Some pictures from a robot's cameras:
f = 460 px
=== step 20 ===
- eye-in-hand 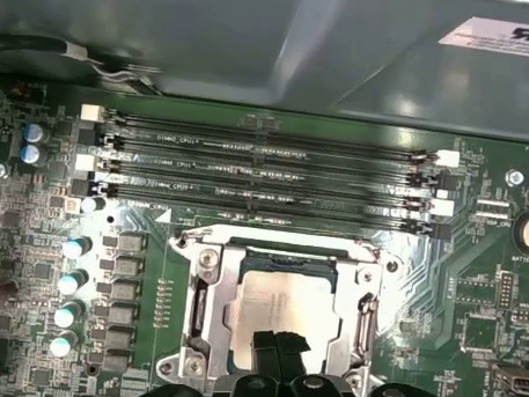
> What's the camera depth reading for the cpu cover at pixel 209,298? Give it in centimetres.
about 19.8 centimeters
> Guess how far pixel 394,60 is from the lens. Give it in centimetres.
about 12.1 centimeters
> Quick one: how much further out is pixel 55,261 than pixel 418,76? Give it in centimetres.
about 6.3 centimeters
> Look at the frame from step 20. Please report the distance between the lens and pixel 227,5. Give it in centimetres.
about 10.6 centimeters
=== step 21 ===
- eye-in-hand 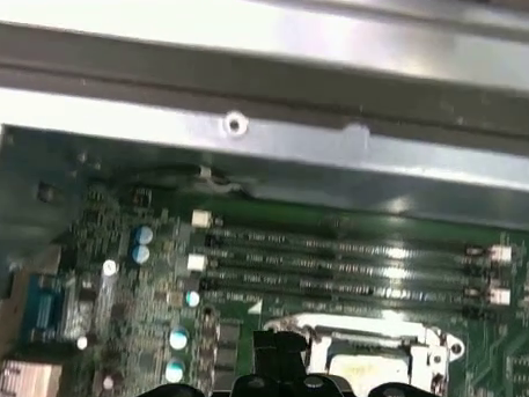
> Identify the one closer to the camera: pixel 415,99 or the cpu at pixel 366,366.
pixel 415,99
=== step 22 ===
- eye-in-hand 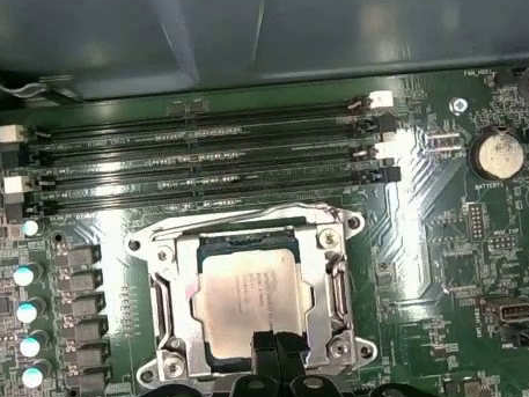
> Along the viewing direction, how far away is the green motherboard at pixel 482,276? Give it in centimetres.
about 20.6 centimeters
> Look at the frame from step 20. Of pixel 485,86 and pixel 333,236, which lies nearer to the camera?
pixel 485,86
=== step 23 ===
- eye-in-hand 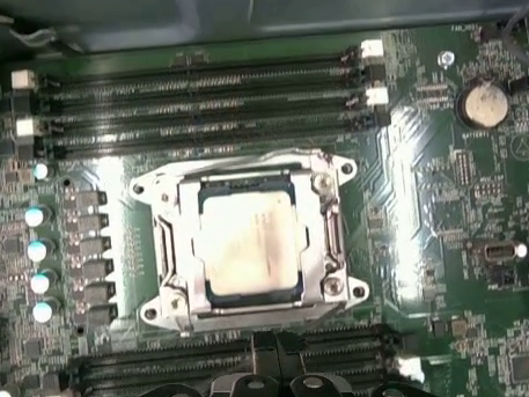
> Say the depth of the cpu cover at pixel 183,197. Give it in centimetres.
about 20.0 centimeters
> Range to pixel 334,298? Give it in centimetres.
about 20.6 centimeters
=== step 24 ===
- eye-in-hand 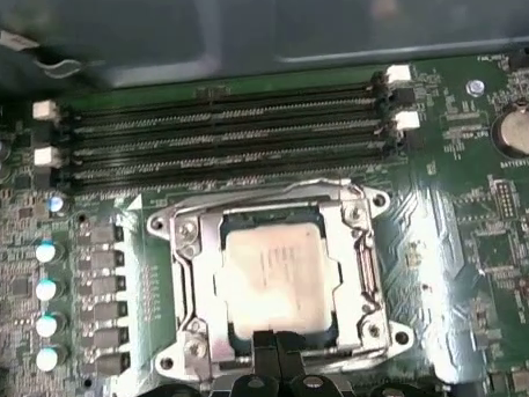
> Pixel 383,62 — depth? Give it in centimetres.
about 20.8 centimeters
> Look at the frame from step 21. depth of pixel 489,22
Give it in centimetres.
about 28.7 centimeters
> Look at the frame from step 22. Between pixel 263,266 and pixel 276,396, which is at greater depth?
pixel 263,266
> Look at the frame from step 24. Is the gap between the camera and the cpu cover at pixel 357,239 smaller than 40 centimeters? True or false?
true
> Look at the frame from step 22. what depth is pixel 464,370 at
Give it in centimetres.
about 20.6 centimeters
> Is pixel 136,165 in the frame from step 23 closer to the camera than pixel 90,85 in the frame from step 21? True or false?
false
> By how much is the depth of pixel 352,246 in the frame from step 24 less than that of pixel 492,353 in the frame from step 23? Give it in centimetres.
3.0 centimeters
